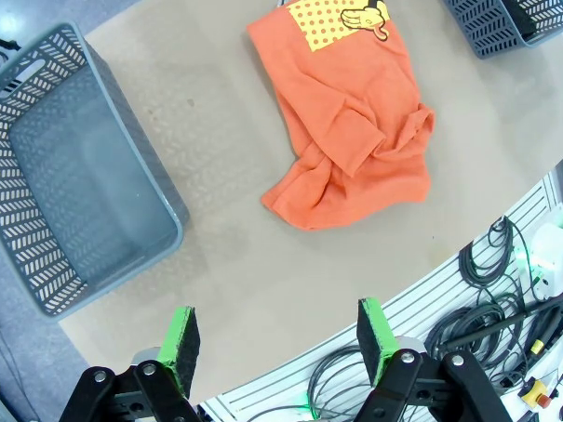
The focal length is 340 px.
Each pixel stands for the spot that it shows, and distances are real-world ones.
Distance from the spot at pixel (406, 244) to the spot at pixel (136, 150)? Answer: 40.6 cm
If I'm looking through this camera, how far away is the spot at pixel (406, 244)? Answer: 50.2 cm
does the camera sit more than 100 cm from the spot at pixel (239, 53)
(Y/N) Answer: N
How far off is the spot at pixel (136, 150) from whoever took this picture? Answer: 31.3 cm
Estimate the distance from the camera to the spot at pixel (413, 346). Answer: 10.9 cm
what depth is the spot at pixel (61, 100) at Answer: 40.2 cm
